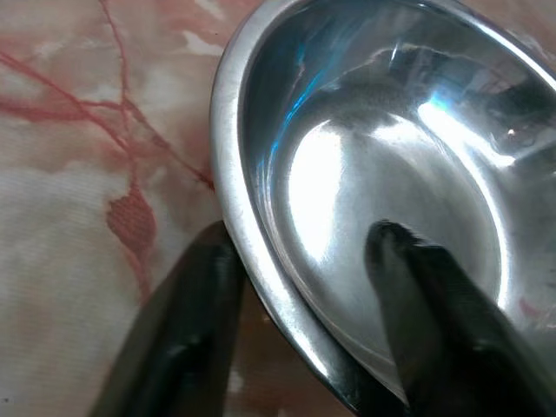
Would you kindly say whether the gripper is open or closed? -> The gripper is open, with its two dark fingers apart.
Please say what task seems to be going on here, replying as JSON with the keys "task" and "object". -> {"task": "gripping or positioning around the rim", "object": "metal bowl"}
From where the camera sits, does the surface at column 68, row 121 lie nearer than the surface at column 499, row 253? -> yes
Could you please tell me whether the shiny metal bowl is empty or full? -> The bowl looks empty in the part that can be seen.
